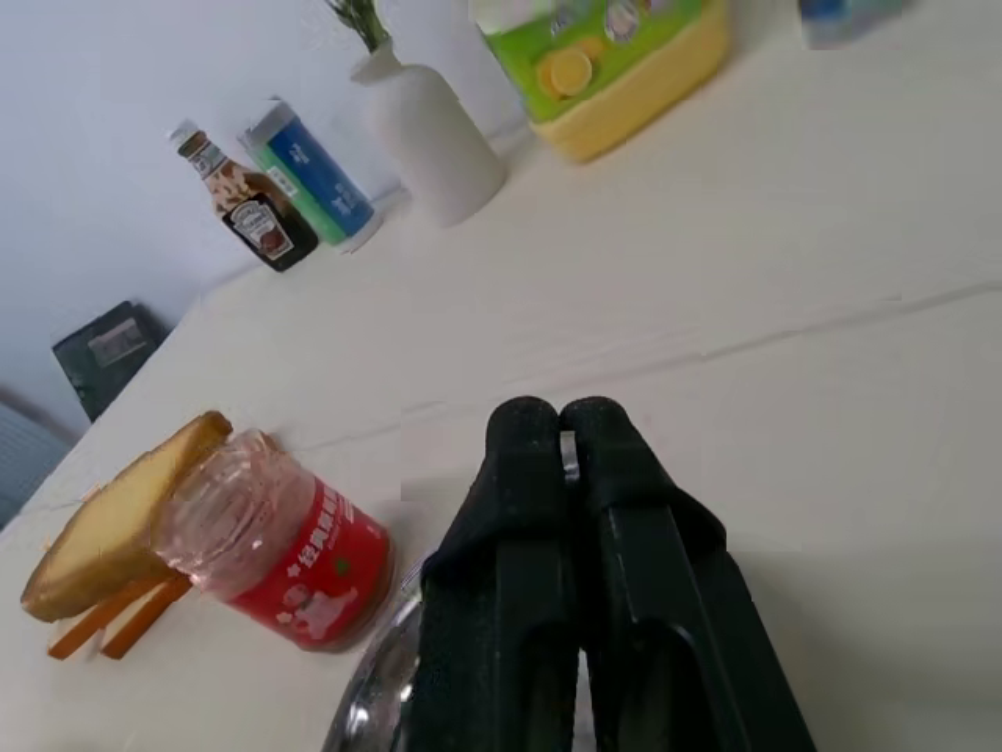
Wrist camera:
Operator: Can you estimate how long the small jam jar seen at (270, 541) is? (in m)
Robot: It's 0.094 m long.
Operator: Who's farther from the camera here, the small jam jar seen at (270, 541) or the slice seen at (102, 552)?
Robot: The slice is farther.
